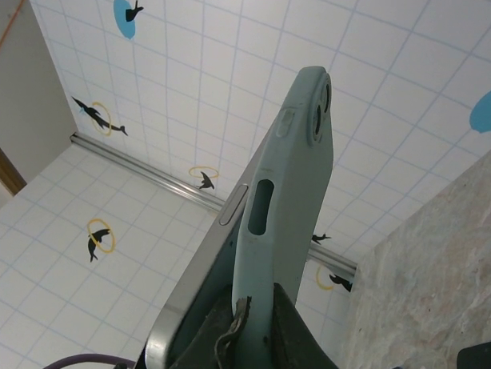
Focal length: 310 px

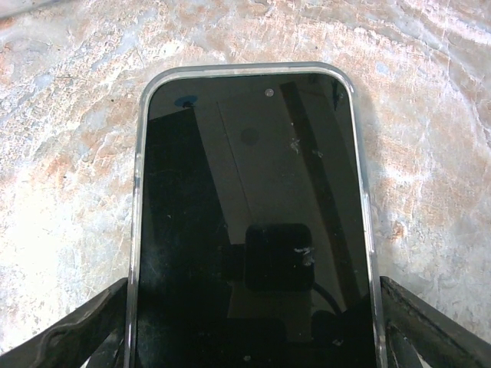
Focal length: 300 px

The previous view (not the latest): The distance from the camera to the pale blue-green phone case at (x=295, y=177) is 11.9 cm.
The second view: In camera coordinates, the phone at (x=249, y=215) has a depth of 9.4 cm.
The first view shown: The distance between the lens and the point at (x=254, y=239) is 8.9 cm.
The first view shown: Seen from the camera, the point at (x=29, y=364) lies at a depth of 66.6 cm.
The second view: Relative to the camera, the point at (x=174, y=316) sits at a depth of 8.7 cm.
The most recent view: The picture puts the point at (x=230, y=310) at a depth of 8.7 cm.
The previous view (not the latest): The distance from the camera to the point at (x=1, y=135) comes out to 177.2 cm.
